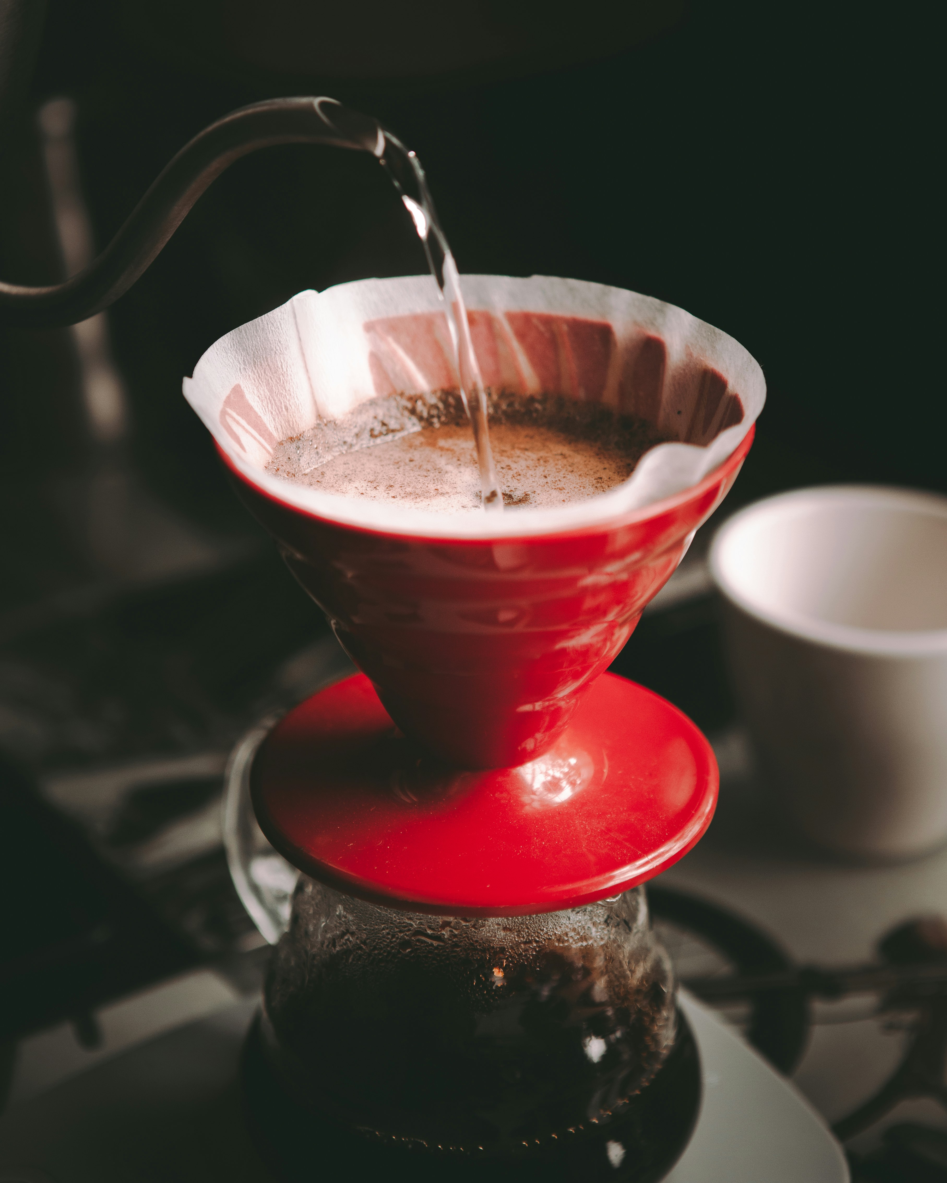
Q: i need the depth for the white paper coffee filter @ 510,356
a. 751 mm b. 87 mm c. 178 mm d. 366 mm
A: d
